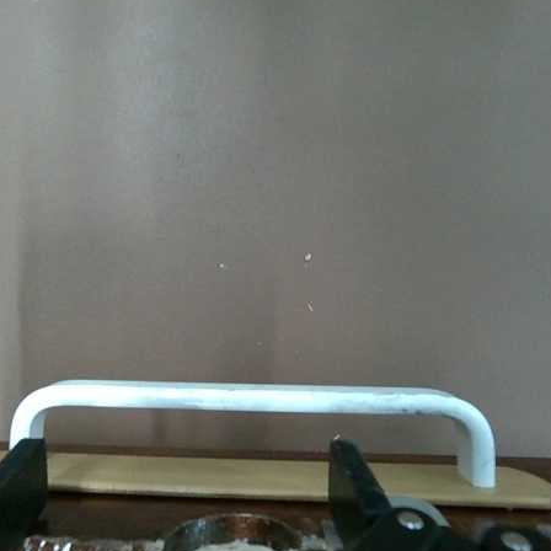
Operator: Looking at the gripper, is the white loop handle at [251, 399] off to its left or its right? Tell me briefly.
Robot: To line up with the white loop handle at [251, 399], the gripper must shift right.
